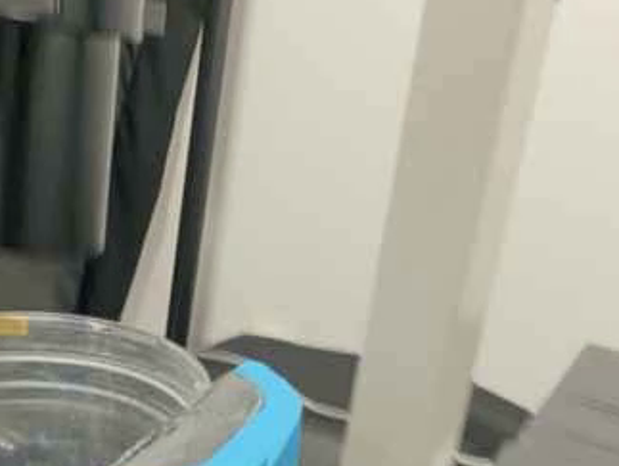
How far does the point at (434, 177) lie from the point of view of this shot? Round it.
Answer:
Around 21 centimeters.
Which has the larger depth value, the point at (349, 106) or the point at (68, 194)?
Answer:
I think the point at (349, 106).
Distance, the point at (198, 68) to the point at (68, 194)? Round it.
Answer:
Straight line: 92 centimeters.
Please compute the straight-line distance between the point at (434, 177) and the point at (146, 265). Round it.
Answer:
My estimate is 110 centimeters.
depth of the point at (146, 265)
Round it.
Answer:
Depth: 128 centimeters.
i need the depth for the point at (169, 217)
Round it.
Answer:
Depth: 125 centimeters.
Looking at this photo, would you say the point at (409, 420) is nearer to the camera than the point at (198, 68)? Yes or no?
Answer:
yes
